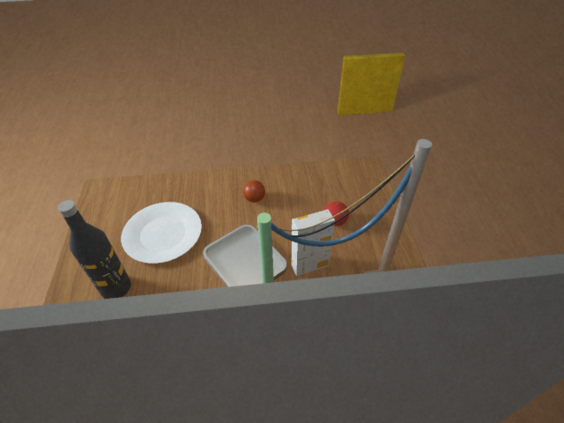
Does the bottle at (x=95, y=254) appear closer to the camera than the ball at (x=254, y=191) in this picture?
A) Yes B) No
A

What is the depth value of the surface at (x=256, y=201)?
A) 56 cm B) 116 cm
B

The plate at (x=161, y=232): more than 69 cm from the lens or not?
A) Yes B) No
A

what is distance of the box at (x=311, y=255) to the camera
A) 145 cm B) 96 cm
B

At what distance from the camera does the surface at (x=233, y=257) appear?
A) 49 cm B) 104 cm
B

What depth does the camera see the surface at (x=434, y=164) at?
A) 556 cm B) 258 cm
B

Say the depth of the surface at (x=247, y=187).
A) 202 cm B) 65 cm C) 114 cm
C

